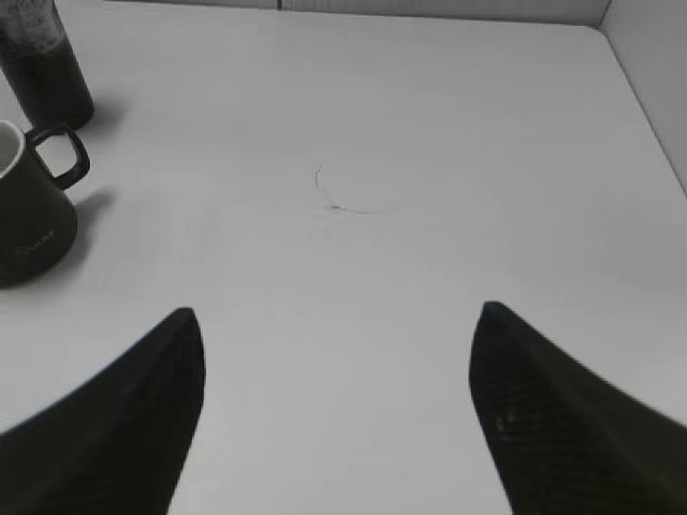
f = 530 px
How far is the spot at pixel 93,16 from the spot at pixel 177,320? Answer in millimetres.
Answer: 623 millimetres
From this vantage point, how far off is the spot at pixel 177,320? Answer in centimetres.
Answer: 10.9 centimetres
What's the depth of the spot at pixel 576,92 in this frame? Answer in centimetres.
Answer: 54.7 centimetres
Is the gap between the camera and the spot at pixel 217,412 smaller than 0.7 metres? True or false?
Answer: true
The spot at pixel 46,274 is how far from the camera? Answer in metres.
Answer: 0.386 metres
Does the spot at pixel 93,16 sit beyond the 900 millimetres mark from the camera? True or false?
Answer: false
